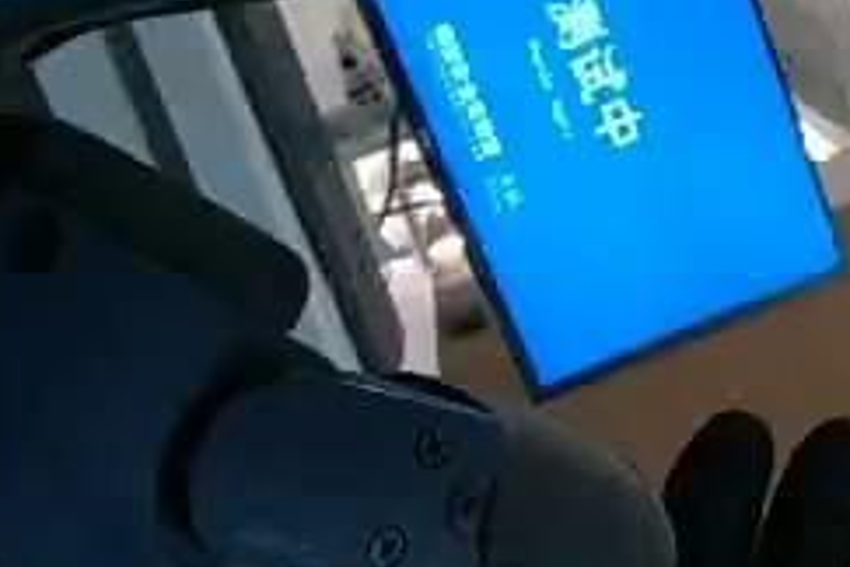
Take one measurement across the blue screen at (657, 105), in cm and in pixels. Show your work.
Real size: about 33.1 cm
Edge pixels: (446, 194), (775, 56)
Size in the image = sqrt((775 - 446)^2 + (194 - 56)^2) = 357 px
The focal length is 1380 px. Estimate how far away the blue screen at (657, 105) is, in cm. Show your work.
Distance = focal length * real size / size in the image = 1380 * 33.1 / 357 = 127.9 cm
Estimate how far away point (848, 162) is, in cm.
574.8
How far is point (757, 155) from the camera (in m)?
1.300
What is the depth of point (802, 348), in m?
3.564
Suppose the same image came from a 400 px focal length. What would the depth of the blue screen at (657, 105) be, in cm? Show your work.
Distance = focal length * real size / size in the image = 400 * 33.1 / 357 = 37.1 cm
